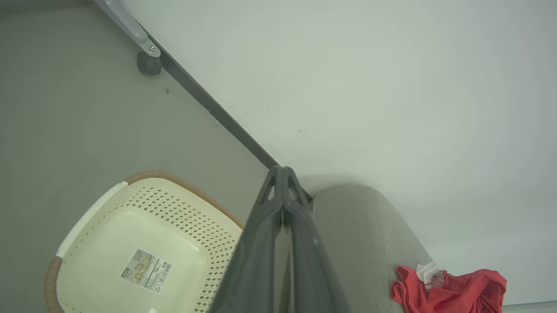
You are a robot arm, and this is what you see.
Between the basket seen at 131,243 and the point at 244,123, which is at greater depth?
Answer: point at 244,123
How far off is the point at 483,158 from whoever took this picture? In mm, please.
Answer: 613
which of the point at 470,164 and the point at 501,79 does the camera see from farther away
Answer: point at 470,164
